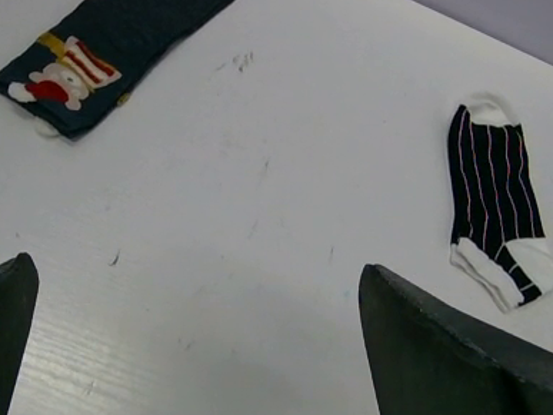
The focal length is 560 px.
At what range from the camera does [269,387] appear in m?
0.385

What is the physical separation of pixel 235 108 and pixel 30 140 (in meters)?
0.168

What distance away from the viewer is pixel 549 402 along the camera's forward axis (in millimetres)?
68

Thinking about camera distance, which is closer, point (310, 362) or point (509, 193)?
point (310, 362)

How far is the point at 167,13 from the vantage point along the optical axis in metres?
0.480

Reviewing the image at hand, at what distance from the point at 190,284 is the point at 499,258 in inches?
10.24

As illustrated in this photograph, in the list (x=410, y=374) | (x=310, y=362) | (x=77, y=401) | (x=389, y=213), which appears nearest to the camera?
(x=410, y=374)

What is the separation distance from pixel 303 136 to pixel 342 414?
223 mm

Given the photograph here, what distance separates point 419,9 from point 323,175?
24.6 cm

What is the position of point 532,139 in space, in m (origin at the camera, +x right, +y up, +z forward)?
(0.247, 0.066, 0.568)

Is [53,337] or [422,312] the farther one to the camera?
[53,337]

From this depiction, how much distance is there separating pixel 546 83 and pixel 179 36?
0.388 meters

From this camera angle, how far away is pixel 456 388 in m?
0.092

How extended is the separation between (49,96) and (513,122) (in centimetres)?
42.1

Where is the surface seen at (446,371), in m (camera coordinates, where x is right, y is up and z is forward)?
(0.028, -0.027, 0.096)

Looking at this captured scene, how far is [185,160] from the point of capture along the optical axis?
43.6 cm

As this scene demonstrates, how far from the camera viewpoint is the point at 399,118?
1.724 ft

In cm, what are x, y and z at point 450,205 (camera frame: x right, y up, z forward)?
(14.9, 0.2, 50.1)

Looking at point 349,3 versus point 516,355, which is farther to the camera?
point 349,3

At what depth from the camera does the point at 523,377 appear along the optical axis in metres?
0.080

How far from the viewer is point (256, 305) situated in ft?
1.332

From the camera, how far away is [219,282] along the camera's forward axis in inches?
15.90

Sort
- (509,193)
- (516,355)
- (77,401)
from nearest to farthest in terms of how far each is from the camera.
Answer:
(516,355) → (77,401) → (509,193)
